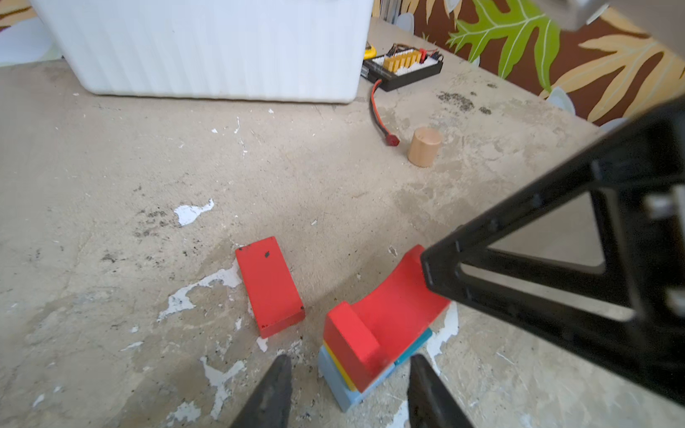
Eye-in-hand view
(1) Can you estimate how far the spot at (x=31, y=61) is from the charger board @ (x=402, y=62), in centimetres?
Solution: 50.5cm.
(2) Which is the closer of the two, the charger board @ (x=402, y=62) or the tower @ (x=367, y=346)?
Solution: The tower.
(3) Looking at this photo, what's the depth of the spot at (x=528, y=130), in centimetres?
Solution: 38.9cm.
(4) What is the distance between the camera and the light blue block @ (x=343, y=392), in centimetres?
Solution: 14.3cm.
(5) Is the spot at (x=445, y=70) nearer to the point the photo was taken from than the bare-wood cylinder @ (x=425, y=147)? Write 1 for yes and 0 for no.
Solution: 0
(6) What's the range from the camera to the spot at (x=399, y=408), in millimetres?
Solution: 163mm.
